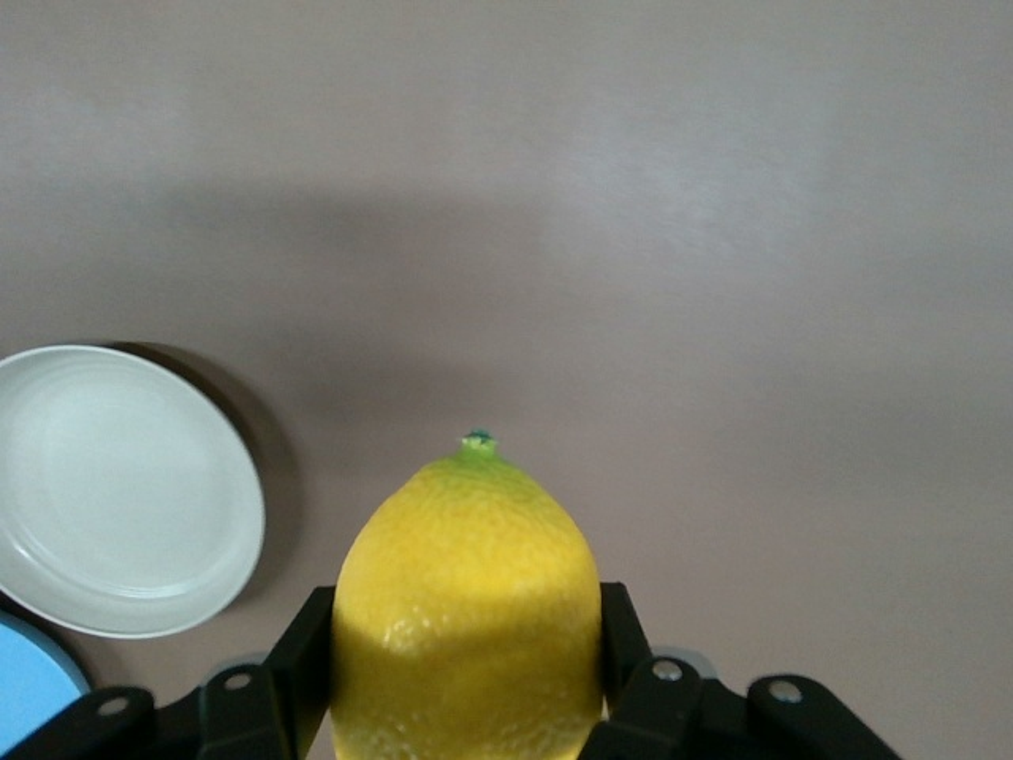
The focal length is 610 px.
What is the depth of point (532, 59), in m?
0.323
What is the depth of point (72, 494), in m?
0.389
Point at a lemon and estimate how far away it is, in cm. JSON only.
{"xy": [466, 629], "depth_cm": 11.3}
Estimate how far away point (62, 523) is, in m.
0.393
